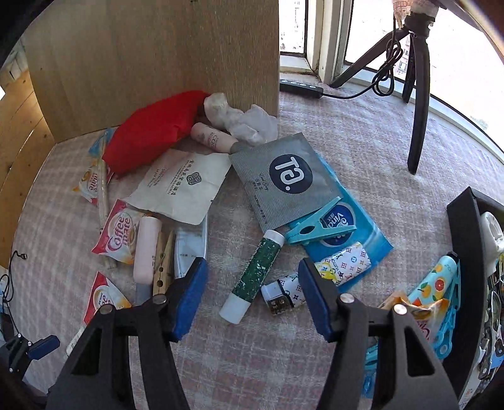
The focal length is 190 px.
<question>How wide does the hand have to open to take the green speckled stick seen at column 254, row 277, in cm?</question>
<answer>1.5</answer>
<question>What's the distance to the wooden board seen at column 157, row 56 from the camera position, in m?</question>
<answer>0.154</answer>
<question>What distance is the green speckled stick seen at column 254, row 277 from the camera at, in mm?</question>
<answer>123</answer>
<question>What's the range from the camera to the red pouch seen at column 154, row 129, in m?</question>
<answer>0.152</answer>
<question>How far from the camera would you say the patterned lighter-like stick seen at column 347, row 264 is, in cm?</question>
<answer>12.3</answer>
